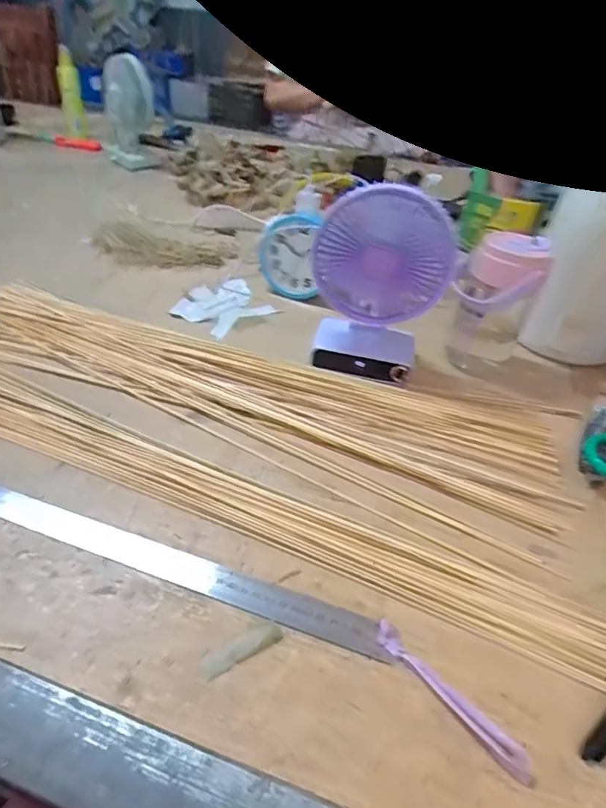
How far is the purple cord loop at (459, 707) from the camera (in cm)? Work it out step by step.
Opposite edges: (378, 623), (533, 778)
Real span ~ 15.1 cm
Span in the image = sqrt((533 - 378)**2 + (778 - 623)**2) = 219 px
Focal length ~ 510 px
Distance = focal length * real span / span in the image = 510 * 15.1 / 219 = 35.2 cm
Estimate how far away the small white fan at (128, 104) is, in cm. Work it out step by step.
Opposite edges: (122, 52), (135, 170)
Real span ~ 28.6 cm
Span in the image = sqrt((135 - 122)**2 + (170 - 52)**2) = 119 px
Distance = focal length * real span / span in the image = 510 * 28.6 / 119 = 122.6 cm
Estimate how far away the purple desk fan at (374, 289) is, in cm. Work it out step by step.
Opposite edges: (384, 182), (384, 381)
Real span ~ 23.0 cm
Span in the image = 381 - 182 = 199 px
Distance = focal length * real span / span in the image = 510 * 23.0 / 199 = 58.9 cm
